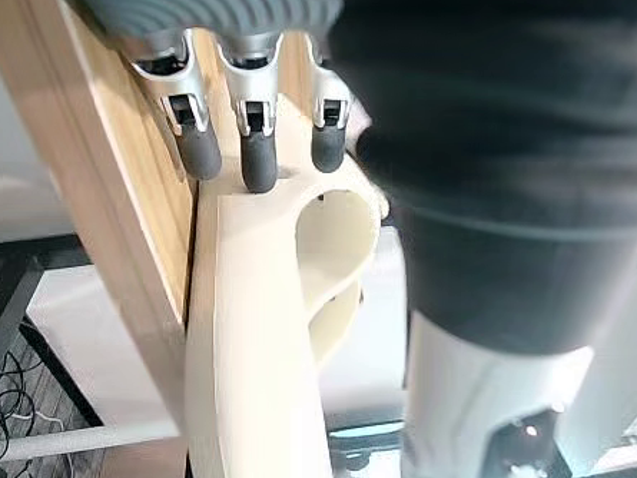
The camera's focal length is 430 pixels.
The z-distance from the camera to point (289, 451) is 4.5 inches.
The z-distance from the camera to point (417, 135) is 2.1 inches.
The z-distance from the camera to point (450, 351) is 2.5 inches.
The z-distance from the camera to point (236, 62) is 3.8 inches.
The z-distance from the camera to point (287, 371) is 4.9 inches.
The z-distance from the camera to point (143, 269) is 3.6 inches.
